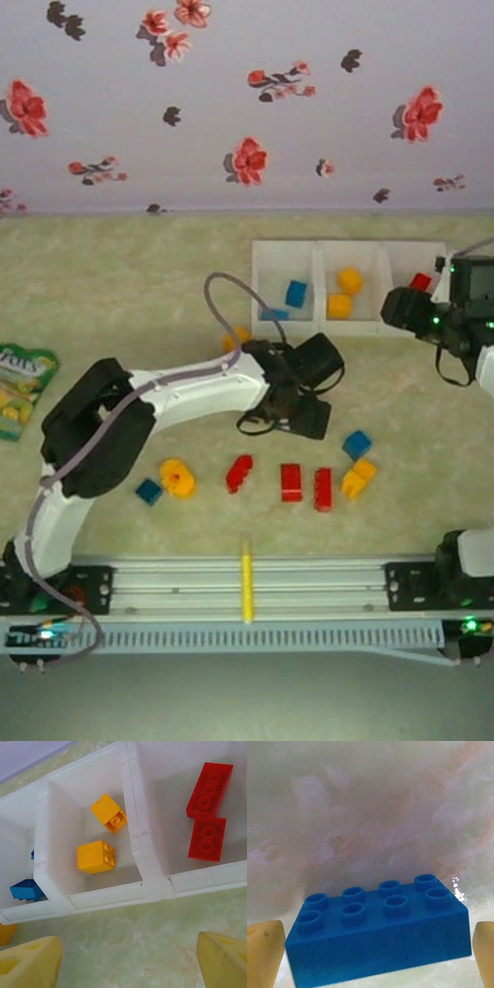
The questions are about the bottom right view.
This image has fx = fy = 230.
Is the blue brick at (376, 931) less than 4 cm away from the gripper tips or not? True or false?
True
